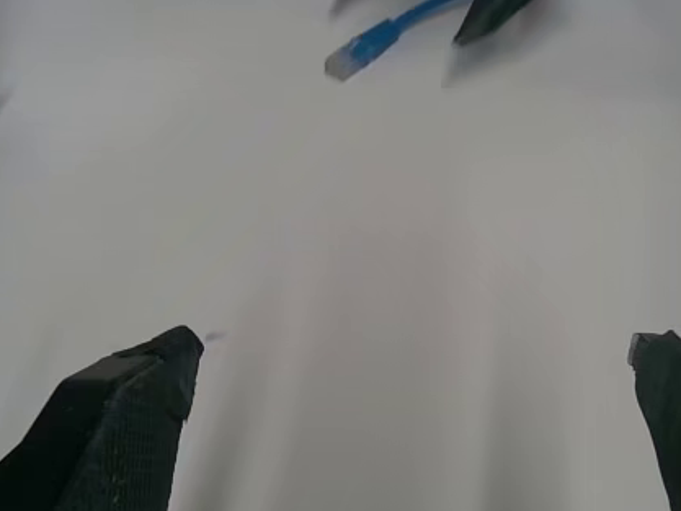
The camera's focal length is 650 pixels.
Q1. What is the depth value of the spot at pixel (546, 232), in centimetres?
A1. 22.4 cm

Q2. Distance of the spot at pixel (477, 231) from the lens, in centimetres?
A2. 22.6 cm

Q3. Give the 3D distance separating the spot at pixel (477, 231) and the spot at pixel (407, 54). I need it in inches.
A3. 4.1 in

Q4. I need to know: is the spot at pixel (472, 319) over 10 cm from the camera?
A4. yep

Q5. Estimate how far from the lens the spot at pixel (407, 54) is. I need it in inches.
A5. 11.4 in

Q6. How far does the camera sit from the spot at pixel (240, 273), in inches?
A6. 8.8 in

